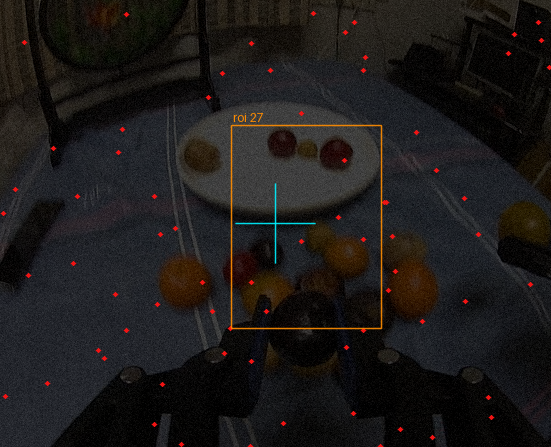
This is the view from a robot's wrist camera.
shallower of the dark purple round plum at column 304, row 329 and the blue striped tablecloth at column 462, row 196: dark purple round plum
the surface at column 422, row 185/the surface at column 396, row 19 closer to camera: surface at column 422, row 185
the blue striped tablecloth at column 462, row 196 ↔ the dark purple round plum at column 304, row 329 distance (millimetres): 323
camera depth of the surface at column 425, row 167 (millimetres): 352
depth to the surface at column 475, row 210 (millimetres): 295
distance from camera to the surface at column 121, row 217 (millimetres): 292
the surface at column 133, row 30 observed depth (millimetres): 388
